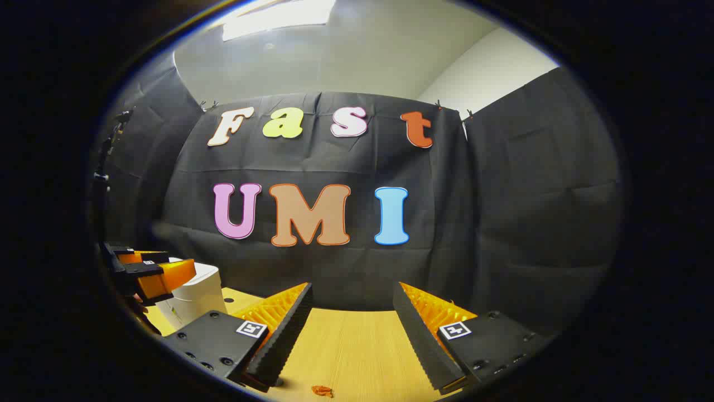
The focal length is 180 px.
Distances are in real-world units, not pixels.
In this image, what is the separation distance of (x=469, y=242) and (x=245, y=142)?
4.249 feet

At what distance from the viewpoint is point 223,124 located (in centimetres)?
76.5

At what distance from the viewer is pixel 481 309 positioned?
0.65 m

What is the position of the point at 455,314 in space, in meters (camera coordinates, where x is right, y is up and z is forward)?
(0.061, -0.064, 0.082)

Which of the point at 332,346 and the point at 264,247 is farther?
the point at 264,247

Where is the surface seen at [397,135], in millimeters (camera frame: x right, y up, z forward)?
(235, 481, 832)

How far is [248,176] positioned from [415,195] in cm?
78.8

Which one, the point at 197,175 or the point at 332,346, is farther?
the point at 197,175

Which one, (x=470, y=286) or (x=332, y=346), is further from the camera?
(x=470, y=286)

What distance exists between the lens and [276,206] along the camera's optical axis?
0.75 metres

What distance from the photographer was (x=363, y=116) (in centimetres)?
84.9

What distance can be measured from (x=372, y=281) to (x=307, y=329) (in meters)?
0.35

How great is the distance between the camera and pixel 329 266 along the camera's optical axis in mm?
731

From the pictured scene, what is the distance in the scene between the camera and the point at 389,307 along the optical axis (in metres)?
0.72

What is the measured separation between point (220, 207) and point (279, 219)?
1.111ft

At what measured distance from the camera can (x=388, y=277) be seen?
73.3 centimetres

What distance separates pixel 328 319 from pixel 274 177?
72.3 cm

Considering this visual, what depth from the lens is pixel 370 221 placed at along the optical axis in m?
0.76

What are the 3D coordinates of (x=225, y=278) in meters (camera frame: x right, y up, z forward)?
(-0.640, -0.342, 0.722)

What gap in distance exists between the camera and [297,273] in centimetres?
72.5

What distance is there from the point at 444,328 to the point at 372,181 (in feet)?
2.50
